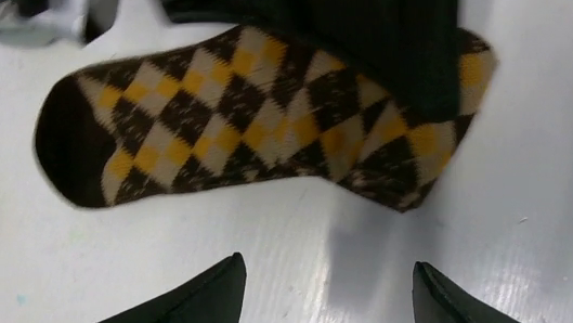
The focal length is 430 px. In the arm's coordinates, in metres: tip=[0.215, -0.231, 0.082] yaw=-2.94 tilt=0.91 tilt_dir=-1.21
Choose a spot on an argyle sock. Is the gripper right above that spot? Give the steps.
Argyle sock: at (246, 106)
Spot straight below the gripper: (365, 254)
Gap right in the picture ≈ -0.064 m
Gap up in the picture ≈ 0.078 m
Picture right, in the arm's axes = (cos(yaw), sin(yaw)) = (cos(-2.94), sin(-2.94)) = (-0.980, -0.200)
Picture up, in the arm's axes = (-sin(yaw), cos(yaw)) = (0.200, -0.980)
Move = gap right × picture right + gap up × picture up = -0.064 × (-0.980, -0.200) + 0.078 × (0.200, -0.980) = (0.078, -0.064) m
New position = tip + move = (0.215, -0.231) + (0.078, -0.064) = (0.293, -0.295) m
Distance to move = √(0.078² + (-0.064)²) = 0.101 m
Lined up (within 0.02 m)? 0.101 ≥ 0.02, so no
